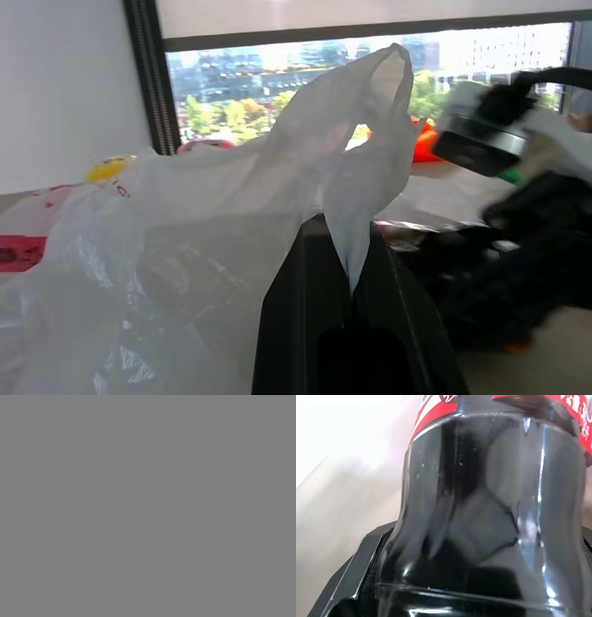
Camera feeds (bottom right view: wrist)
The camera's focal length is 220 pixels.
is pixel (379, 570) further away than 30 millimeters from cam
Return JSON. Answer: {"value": true}
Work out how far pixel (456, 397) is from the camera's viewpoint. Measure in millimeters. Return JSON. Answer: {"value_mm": 67}
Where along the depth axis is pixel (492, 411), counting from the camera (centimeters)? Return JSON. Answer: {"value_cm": 6.1}
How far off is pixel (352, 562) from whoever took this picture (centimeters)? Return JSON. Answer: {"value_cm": 6.6}
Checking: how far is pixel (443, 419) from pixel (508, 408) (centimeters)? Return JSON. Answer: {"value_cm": 1.8}
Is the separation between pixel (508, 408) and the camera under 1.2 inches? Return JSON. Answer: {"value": false}
